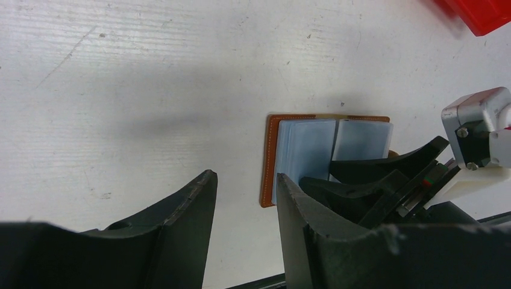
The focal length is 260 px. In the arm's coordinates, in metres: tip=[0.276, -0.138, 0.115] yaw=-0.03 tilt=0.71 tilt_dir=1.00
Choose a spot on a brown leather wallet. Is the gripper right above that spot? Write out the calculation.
Brown leather wallet: pixel (273, 118)
Where the gripper would land: (202, 135)
Gap right in the image ~ 0.073 m
Gap up in the image ~ 0.011 m
Image right, in the arm's axes = (cos(yaw), sin(yaw)) = (cos(-0.03), sin(-0.03)) = (1.000, -0.030)
Image up, in the arm's axes = (-sin(yaw), cos(yaw)) = (0.030, 1.000)
Move = gap right * image right + gap up * image up = 0.073 * (1.000, -0.030) + 0.011 * (0.030, 1.000) = (0.073, 0.009) m
New position = tip + move = (0.276, -0.138) + (0.073, 0.009) = (0.349, -0.129) m
Distance to move = sqrt(0.073**2 + 0.009**2) = 0.074 m
Lined up (within 0.02 m)? 0.074 >= 0.02, so no
